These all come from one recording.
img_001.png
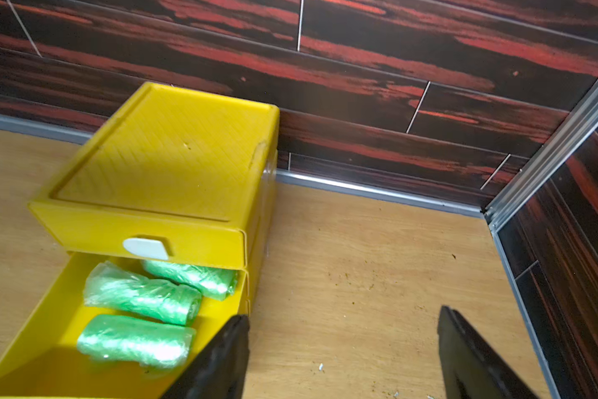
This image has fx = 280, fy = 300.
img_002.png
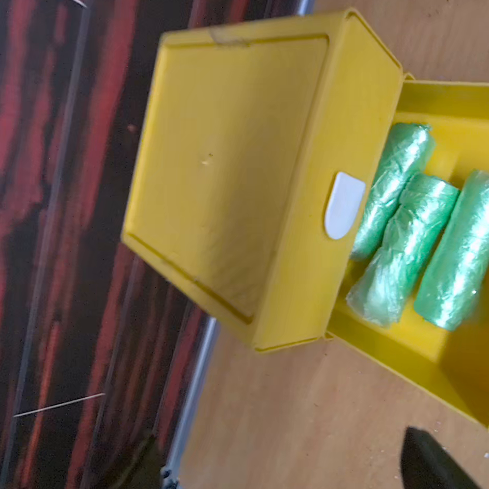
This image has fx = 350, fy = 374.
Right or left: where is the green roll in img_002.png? right
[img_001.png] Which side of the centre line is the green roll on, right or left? left
